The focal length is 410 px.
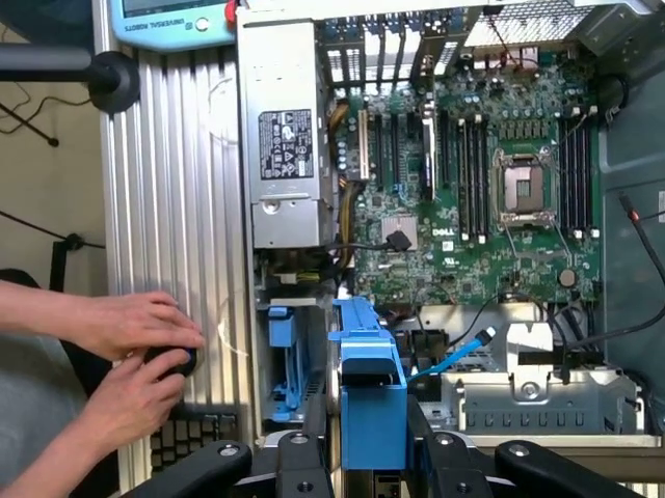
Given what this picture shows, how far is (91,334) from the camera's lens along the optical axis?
50.2cm

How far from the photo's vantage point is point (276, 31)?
378 mm

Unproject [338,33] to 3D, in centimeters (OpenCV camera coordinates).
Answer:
(0.6, -21.8, 40.1)

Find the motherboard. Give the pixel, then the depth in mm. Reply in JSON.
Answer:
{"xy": [478, 167], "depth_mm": 510}

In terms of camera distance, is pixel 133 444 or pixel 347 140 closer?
pixel 347 140

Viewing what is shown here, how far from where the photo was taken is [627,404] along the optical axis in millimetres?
387

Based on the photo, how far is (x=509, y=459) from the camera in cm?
9.3

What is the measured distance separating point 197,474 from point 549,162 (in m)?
0.539

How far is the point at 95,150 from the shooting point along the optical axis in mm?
1473

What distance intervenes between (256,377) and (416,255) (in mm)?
253

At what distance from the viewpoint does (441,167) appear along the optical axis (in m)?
0.516

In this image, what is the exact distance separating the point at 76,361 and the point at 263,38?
0.583m

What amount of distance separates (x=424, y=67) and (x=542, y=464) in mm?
468

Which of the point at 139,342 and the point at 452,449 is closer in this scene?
the point at 452,449

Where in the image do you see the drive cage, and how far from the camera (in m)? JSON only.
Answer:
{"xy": [539, 389], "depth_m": 0.438}

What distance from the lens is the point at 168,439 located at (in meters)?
0.550

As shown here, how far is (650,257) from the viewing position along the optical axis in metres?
0.372

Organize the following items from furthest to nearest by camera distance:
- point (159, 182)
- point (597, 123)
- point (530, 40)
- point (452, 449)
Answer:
point (159, 182) → point (597, 123) → point (530, 40) → point (452, 449)

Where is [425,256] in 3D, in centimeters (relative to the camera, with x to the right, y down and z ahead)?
(12.0, 0.4, 52.4)
